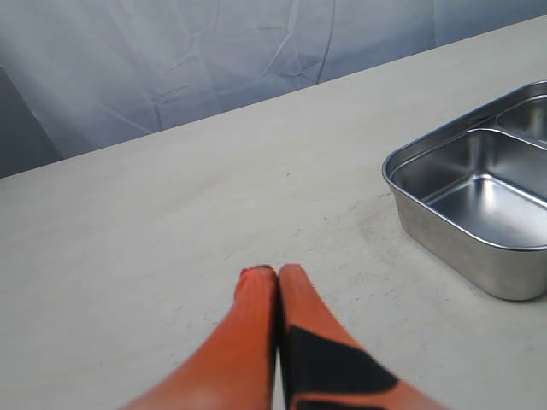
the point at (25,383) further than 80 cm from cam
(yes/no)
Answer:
No
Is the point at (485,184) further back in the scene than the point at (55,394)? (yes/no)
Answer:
Yes
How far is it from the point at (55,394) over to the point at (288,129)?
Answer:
40.6 cm
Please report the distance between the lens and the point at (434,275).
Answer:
33.2 cm
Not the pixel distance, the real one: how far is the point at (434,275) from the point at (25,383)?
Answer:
33.8 cm
